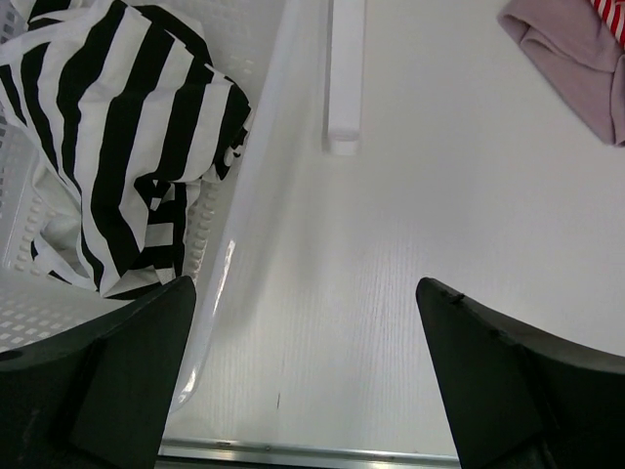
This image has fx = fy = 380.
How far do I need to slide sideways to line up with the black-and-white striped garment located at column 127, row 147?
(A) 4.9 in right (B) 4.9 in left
(B)
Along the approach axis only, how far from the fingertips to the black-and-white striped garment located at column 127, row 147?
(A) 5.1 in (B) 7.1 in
(A)
